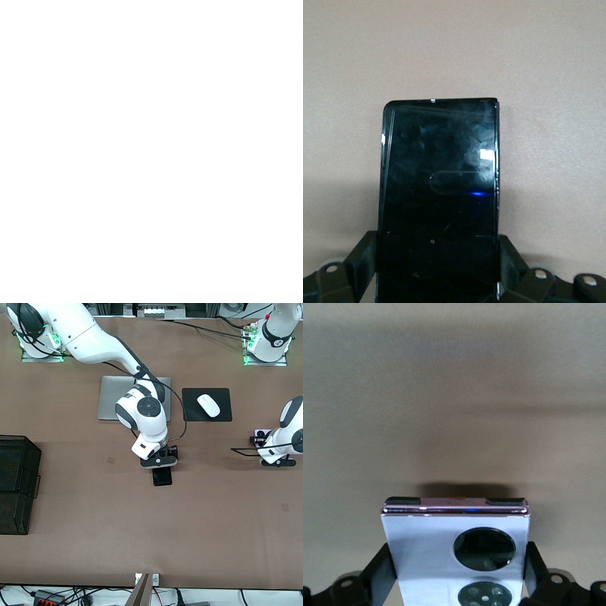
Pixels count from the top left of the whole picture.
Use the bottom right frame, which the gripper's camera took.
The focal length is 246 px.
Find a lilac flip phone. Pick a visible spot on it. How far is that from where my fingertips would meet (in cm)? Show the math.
Where the fingertips would meet: pixel (460, 549), depth ≈ 16.4 cm
Lilac flip phone: pixel (456, 552), depth ≈ 12.8 cm
Ahead = object depth − fingertip depth = 12.8 − 16.4 = -3.6 cm
Right of the fingertips ≈ 0.0 cm
Down from the fingertips ≈ -1.2 cm
Total distance = √(ahead² + right² + down²) = √((-3.6)² + 0.0² + (-1.2)²) = 3.8 cm
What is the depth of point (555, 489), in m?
0.14
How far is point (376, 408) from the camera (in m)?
0.12
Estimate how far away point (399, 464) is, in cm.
14.0
